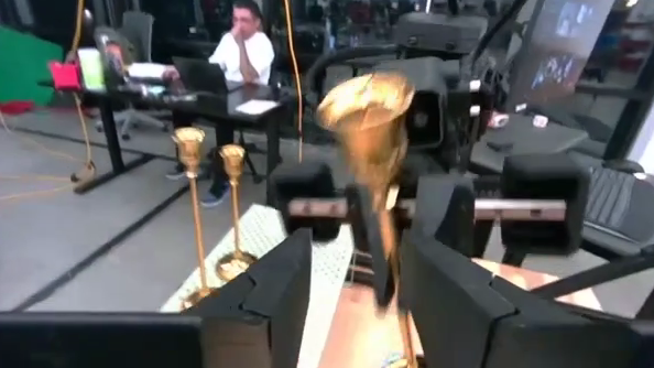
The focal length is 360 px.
**Question:** For this image, determine the depth of point (170, 239). (in m)
**Answer:** 2.18 meters.

**Question:** For this image, determine the depth of point (325, 8). (in m)
**Answer:** 3.47 meters.

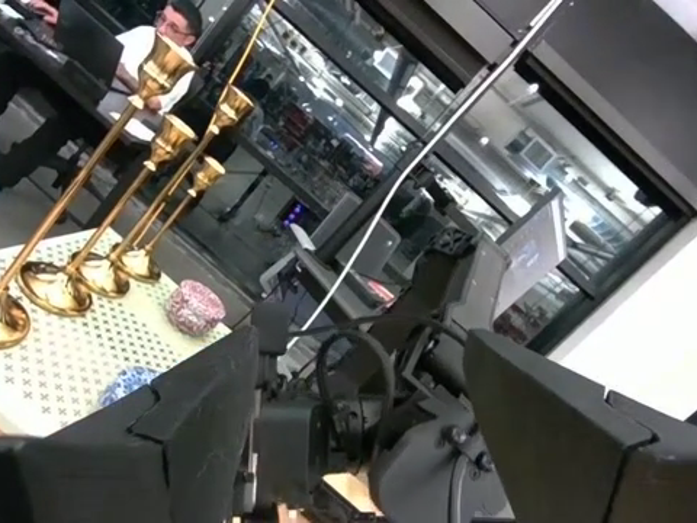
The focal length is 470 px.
**Question:** For this image, determine the depth of point (648, 231). (in m)
**Answer:** 3.48 meters.

**Question:** For this image, determine the depth of point (645, 195). (in m)
**Answer:** 3.47 meters.

